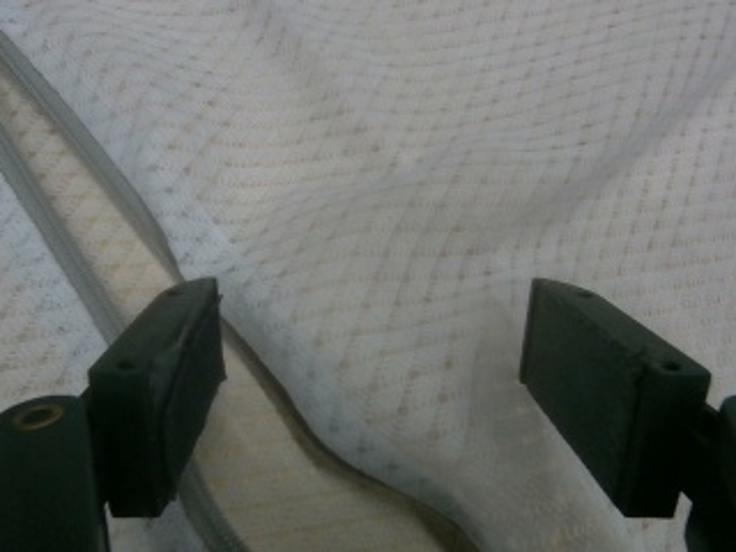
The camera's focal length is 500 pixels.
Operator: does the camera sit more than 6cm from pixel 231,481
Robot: Yes.
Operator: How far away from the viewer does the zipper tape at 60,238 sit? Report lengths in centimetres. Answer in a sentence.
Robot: Seen from the camera, the zipper tape at 60,238 lies at a depth of 12.1cm.
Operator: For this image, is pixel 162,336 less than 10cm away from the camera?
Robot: Yes.
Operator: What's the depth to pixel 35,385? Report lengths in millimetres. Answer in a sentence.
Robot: The range from the camera to pixel 35,385 is 110mm.
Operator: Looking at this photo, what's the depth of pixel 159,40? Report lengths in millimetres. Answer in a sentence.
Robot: The camera is separated from pixel 159,40 by 140mm.
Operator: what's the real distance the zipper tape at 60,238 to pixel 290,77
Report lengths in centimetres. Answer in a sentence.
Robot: From the zipper tape at 60,238 to pixel 290,77 it is 7.7cm.
